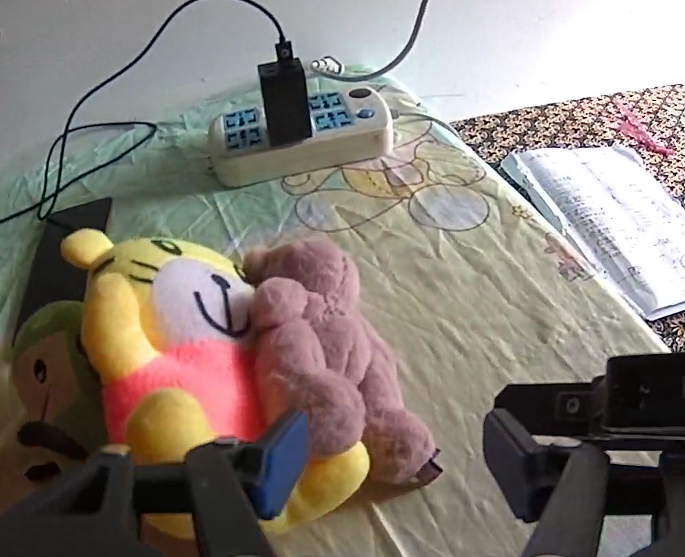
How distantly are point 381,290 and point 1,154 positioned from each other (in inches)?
18.49

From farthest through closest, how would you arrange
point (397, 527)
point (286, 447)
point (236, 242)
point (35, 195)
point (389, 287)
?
point (35, 195), point (236, 242), point (389, 287), point (397, 527), point (286, 447)

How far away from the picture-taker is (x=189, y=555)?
0.735 ft

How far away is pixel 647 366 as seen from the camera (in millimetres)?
105

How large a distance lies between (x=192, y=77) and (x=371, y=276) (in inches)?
13.82

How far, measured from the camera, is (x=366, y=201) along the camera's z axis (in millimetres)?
420

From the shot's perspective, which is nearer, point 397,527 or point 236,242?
point 397,527

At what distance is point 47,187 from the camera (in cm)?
48.0

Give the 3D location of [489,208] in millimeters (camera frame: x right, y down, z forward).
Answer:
(119, -58, 406)

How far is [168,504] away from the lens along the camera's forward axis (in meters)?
0.091

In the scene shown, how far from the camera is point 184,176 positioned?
46.7cm

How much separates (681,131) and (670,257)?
39.0 centimetres

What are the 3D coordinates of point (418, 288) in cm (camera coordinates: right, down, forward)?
(5.2, 0.7, 35.2)

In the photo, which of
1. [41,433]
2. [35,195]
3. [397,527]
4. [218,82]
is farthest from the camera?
[218,82]

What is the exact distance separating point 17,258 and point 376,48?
0.480 m

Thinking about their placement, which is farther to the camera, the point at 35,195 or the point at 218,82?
the point at 218,82

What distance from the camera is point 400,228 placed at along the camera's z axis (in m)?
0.394

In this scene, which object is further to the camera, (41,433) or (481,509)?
(481,509)

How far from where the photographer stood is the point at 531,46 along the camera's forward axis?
2.281 ft

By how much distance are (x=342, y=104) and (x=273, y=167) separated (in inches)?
3.71

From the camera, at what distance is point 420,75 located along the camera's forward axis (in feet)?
2.187

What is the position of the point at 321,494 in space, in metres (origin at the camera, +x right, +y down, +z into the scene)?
(-0.011, 0.097, 0.219)

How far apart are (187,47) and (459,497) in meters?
0.516
